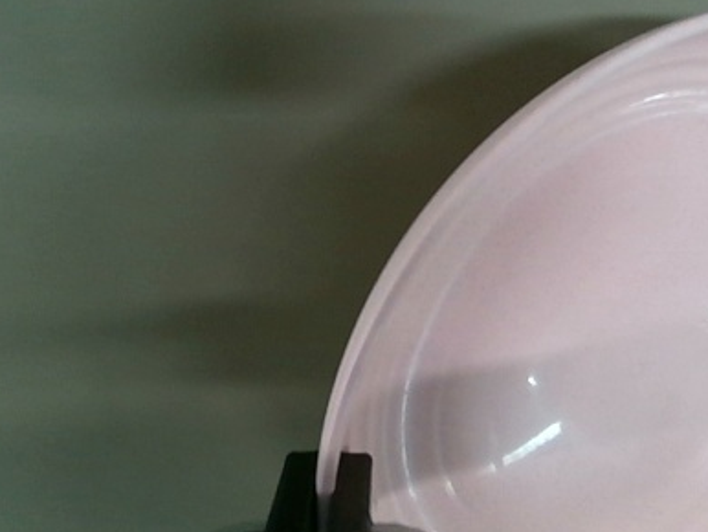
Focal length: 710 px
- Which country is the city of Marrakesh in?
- Morocco
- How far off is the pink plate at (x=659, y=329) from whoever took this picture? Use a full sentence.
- The pink plate at (x=659, y=329) is at a depth of 0.207 m.
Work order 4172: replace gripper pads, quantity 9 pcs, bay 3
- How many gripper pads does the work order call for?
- It calls for 9 pcs.
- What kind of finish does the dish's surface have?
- smooth and glossy
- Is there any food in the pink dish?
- No, there's no food in the part of the dish that's in view.
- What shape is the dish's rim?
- The rim is curved, like part of a circle.
